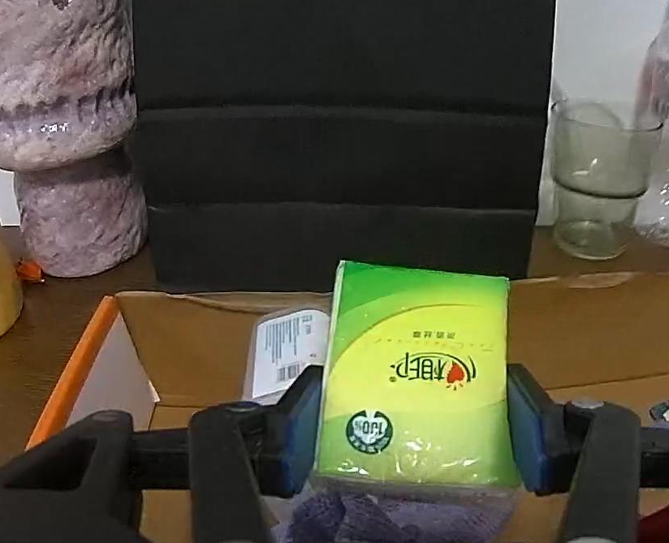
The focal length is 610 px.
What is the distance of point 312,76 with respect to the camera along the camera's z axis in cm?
34.2

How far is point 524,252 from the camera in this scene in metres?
0.380

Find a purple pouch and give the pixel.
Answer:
(386, 523)

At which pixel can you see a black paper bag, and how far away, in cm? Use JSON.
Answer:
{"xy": [338, 25], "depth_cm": 32.6}

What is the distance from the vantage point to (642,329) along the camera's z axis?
29.1 centimetres

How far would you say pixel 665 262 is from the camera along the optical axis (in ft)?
1.379

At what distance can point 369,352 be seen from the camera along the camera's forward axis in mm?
147

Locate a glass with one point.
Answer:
(594, 180)

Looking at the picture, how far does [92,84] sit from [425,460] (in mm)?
341

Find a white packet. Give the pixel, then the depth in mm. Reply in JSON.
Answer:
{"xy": [289, 347], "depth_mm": 247}

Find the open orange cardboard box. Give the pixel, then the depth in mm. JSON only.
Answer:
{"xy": [631, 327], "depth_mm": 290}

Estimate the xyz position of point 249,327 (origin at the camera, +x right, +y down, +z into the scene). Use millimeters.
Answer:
(-41, 27, 290)

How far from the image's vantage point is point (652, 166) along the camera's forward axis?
401 mm

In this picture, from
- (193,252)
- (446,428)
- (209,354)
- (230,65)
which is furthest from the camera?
(193,252)

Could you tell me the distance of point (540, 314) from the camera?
0.936 ft

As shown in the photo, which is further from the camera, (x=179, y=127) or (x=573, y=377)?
(x=179, y=127)

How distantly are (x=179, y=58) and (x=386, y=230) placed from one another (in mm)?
168

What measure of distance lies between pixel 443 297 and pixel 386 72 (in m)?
0.216

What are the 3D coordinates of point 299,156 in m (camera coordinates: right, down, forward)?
(-0.022, -0.070, 0.365)

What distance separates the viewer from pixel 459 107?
33.8 cm

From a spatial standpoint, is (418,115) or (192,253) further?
(192,253)

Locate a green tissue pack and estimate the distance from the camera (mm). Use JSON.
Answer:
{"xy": [415, 376], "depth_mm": 142}

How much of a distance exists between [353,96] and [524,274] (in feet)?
0.531
